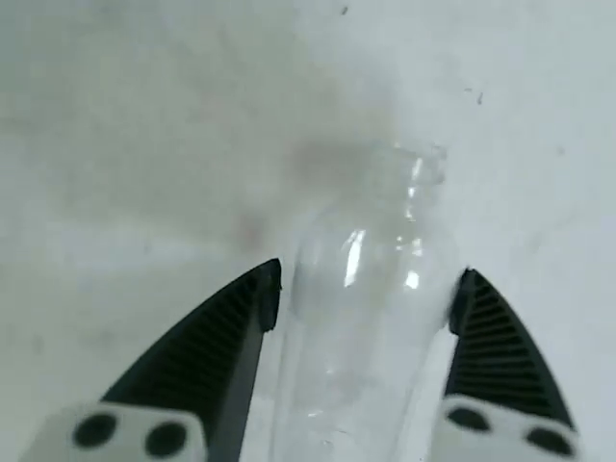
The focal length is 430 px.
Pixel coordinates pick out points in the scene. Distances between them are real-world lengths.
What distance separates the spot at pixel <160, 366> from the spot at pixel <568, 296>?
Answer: Approximately 15.2 cm.
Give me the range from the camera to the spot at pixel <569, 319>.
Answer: Maybe 17.3 cm.
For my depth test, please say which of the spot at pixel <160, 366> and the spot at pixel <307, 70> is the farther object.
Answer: I think the spot at pixel <307, 70>.
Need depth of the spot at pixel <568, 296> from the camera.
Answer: Looks like 16.9 cm.
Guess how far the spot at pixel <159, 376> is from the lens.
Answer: Roughly 9.0 cm from the viewpoint.
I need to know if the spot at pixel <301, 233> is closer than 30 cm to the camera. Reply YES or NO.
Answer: YES.
